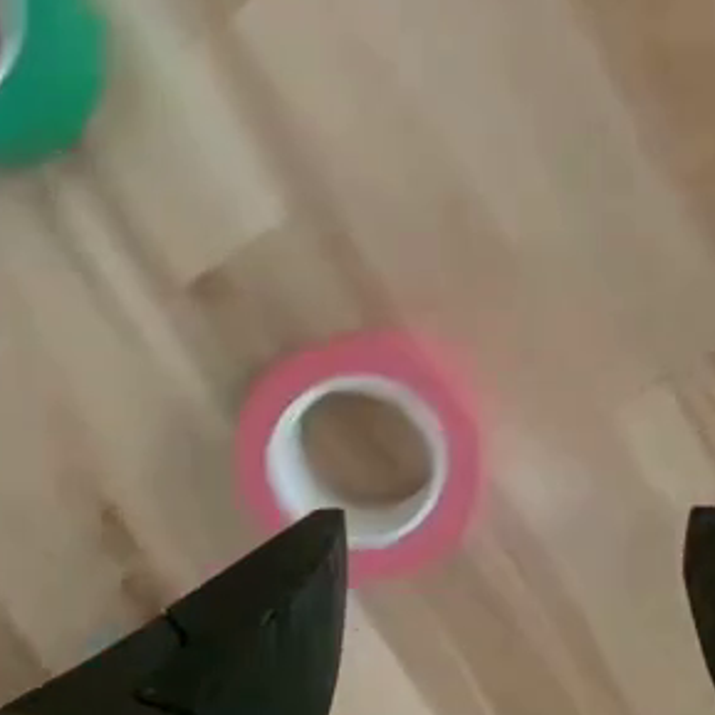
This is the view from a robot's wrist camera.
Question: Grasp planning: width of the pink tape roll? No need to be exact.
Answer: 60 mm

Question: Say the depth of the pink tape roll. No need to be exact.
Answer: 192 mm

